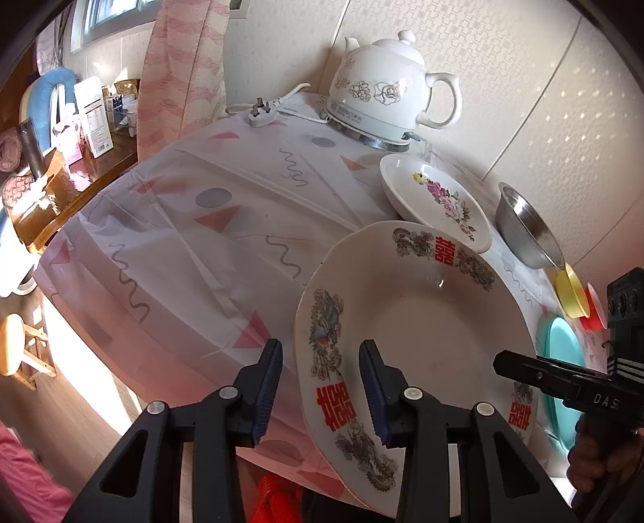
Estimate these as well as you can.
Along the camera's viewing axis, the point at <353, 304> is 14.1 centimeters out.
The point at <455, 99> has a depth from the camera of 22.2 centimeters.
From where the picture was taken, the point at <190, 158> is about 19.9 centimeters away.
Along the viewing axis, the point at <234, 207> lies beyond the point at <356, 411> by 7.2 centimeters.
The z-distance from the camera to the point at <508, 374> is 13.0 centimeters.
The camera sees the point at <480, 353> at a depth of 16.0 centimeters.
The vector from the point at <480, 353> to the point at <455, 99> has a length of 30.8 centimeters.
